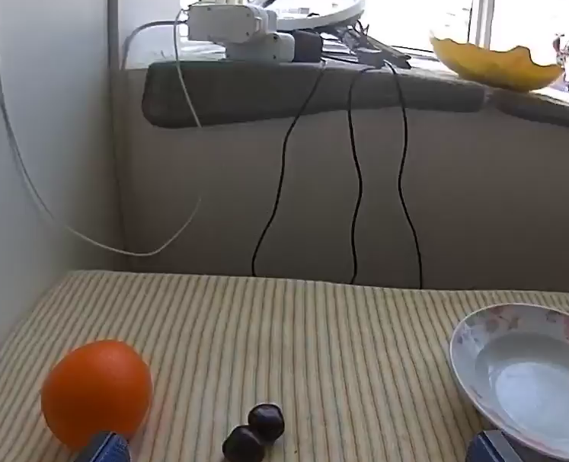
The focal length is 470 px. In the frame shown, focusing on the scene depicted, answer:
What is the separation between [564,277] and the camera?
62.0 centimetres

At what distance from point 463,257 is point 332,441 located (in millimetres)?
422

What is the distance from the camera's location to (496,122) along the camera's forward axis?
1.781 feet

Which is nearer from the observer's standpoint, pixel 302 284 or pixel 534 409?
pixel 534 409

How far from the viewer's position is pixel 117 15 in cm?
53.0

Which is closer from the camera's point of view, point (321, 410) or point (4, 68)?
point (321, 410)

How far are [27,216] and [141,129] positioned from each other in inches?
8.84

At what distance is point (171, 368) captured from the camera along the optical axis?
1.105ft

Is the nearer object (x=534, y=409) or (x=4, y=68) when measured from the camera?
(x=534, y=409)

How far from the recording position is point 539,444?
237 mm

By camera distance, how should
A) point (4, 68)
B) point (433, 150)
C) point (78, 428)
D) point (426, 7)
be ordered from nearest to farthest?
point (78, 428), point (4, 68), point (433, 150), point (426, 7)

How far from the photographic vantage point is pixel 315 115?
54.9cm

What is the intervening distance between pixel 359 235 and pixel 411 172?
10.7cm

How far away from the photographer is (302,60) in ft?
1.926

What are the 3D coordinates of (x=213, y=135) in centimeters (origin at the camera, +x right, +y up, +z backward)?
(-8.8, 12.0, -57.1)

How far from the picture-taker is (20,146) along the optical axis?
1.243 feet

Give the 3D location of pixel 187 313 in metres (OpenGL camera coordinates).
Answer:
(-0.087, -0.071, -0.403)

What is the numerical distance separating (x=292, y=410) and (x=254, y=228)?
0.327 meters

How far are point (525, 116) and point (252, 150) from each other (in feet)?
1.157

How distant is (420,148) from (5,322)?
1.632 ft

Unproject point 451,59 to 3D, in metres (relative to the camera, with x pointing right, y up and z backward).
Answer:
(0.226, 0.245, -0.591)

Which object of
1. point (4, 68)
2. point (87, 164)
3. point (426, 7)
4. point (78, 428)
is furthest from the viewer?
point (426, 7)

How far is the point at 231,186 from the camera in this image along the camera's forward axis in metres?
0.588
